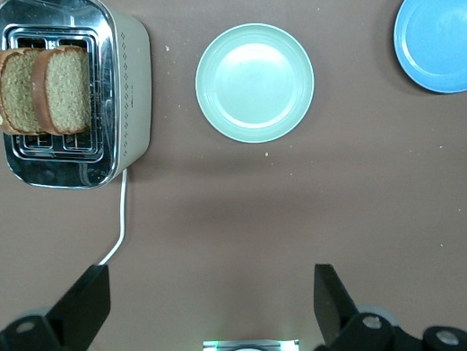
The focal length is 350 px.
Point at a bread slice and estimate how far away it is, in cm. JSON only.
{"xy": [59, 77], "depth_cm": 40.4}
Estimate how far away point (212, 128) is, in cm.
62.4
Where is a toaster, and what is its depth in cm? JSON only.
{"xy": [47, 19], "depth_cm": 41.8}
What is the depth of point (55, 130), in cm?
40.6
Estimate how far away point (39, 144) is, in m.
0.454
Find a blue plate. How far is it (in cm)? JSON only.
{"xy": [456, 23], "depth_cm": 57.3}
